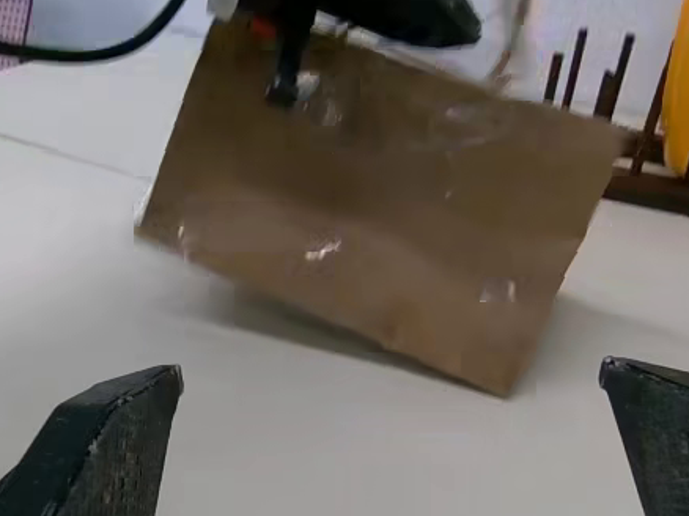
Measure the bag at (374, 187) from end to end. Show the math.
True size ≈ 18.6 cm
Edge pixels: (180, 109), (568, 266)
Size in pixels = √((568 - 180)² + (266 - 109)²) = 419 px
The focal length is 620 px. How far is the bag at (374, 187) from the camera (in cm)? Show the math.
Depth = focal length × true size / size in pixels = 620 × 18.6 / 419 = 27.5 cm
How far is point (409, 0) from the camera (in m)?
0.24
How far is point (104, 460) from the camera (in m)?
0.07
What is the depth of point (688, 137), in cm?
41.3
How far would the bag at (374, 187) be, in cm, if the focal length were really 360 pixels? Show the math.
Depth = focal length × true size / size in pixels = 360 × 18.6 / 419 = 16.0 cm
